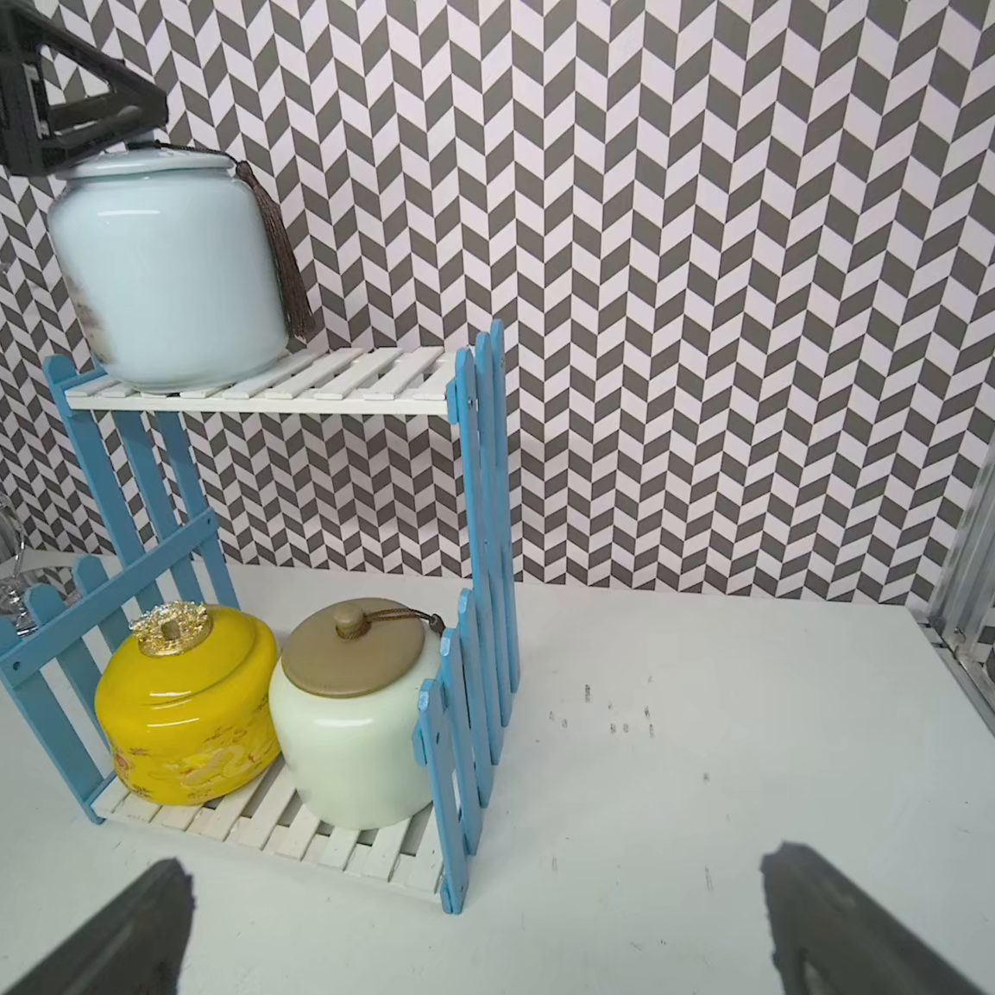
(1) How wide must the gripper open to fit around the pale blue canister at column 167, row 267 (cm)?
Solution: approximately 12.7 cm
(2) What is the distance between the cream canister at column 351, row 744 and the shelf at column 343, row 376, measured point to point (cm)?
Solution: approximately 21.2 cm
(3) Can you tell me whether the yellow canister at column 190, row 708 or the pale blue canister at column 167, row 267 is closer to the camera?
Solution: the pale blue canister
